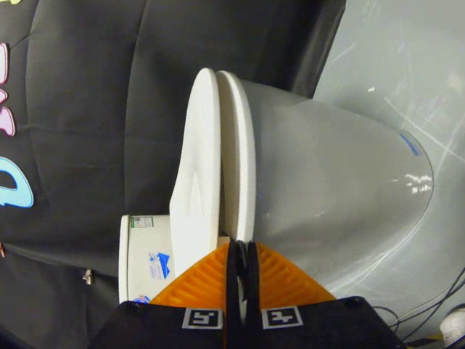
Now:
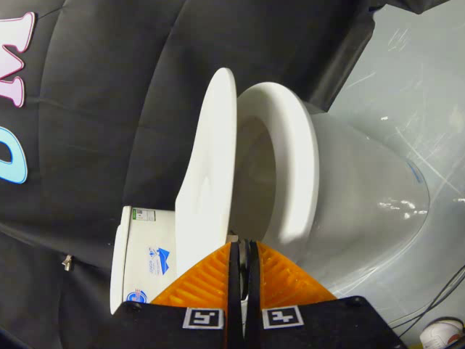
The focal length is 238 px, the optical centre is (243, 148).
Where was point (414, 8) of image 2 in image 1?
out of view
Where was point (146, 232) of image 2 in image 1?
[146, 238]
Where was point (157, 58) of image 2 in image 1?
[128, 66]
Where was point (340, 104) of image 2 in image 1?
[325, 81]
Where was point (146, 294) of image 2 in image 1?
[148, 298]
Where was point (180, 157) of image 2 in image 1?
[172, 160]
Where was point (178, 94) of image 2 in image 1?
[157, 98]
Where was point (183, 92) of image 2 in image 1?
[162, 95]
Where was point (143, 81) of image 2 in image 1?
[120, 91]
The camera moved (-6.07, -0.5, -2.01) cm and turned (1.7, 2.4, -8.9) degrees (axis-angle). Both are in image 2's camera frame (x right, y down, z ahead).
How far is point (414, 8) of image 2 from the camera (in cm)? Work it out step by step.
Match in image 1: out of view, so can't triangulate
Depth by eye ≈ 48.8 cm
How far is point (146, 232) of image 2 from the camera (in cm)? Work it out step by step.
Match in image 1: (146, 238)
Lens distortion: too large to triangulate
Depth by eye ≈ 50.9 cm
